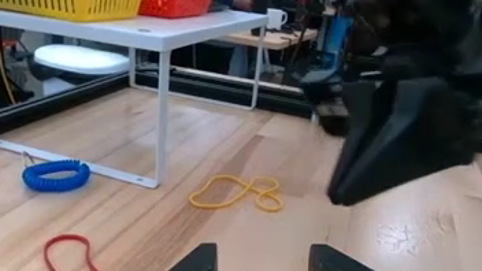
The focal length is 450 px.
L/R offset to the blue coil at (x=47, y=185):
left: 166 millimeters
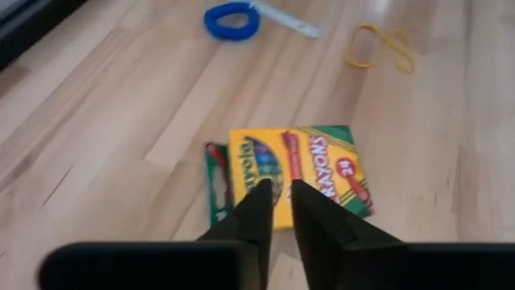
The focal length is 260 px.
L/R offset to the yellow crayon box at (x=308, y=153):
right: 26 millimeters
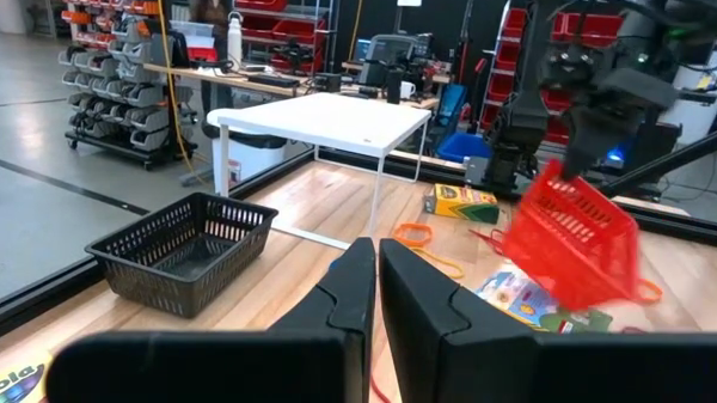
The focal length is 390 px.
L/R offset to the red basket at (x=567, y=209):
right: 239 millimeters
